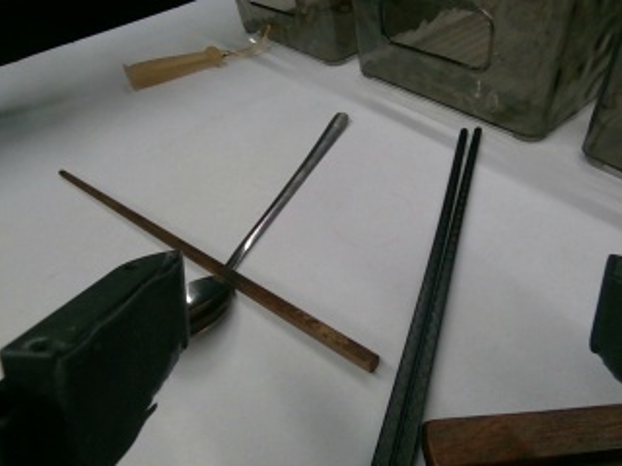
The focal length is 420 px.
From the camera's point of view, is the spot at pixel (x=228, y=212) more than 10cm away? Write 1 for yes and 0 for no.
1
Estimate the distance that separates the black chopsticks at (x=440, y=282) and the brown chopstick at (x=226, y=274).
9.3cm
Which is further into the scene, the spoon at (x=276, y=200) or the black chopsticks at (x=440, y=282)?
the spoon
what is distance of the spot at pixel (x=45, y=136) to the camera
34.1cm
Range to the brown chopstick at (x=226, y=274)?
19.2cm
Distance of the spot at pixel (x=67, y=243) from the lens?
24.0cm
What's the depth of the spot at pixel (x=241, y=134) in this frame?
28.5cm
